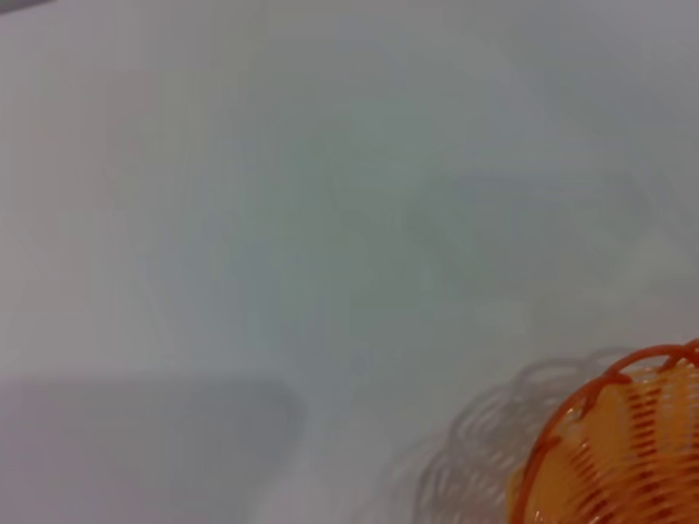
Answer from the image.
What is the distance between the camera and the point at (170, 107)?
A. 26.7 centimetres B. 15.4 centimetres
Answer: A
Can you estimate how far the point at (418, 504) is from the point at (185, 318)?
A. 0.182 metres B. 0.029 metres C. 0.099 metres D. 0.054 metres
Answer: C
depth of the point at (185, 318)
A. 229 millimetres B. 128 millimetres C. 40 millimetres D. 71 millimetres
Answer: A
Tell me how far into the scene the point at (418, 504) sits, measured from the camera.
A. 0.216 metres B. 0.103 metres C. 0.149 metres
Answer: A
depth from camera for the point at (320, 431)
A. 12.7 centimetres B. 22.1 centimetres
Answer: B
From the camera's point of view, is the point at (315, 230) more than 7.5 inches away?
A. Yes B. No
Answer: A
